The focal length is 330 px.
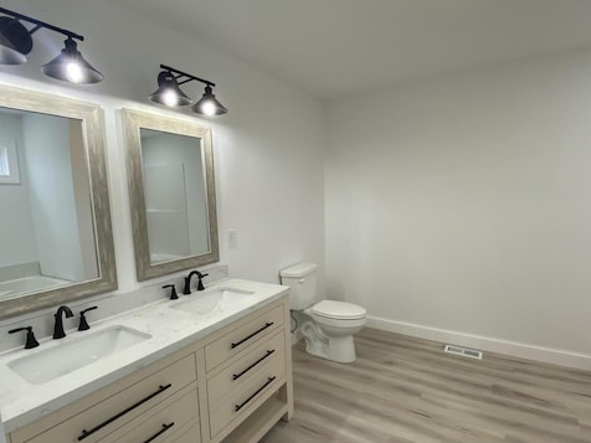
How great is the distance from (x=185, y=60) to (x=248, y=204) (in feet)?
3.35

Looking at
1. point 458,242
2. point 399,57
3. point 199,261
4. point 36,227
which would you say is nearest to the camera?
point 36,227

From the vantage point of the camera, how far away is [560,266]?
104 inches

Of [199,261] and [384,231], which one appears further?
[384,231]

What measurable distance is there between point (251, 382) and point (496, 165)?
2525 mm

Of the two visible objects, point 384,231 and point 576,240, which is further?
point 384,231

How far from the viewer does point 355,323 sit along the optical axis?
105 inches

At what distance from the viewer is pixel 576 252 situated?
2.60 metres

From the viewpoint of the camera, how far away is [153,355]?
119 centimetres

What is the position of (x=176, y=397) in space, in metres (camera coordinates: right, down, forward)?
(-0.49, 0.73, 1.30)

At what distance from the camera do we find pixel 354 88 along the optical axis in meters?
3.19

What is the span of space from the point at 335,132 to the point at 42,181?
267 cm

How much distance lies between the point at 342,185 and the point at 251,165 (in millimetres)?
1263

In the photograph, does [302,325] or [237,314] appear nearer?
[237,314]

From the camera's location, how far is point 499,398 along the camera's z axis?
7.46ft

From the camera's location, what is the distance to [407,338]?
322 cm

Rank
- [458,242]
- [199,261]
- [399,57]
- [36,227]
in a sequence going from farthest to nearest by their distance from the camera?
1. [458,242]
2. [399,57]
3. [199,261]
4. [36,227]

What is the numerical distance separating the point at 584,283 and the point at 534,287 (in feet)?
0.99

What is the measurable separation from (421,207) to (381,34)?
1.55m

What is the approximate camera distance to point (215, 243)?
86.9 inches

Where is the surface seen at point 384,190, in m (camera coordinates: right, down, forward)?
(0.85, -0.29, 3.29)

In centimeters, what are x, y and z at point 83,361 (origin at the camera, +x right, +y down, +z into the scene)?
(-93, 62, 138)

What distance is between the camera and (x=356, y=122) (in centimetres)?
337
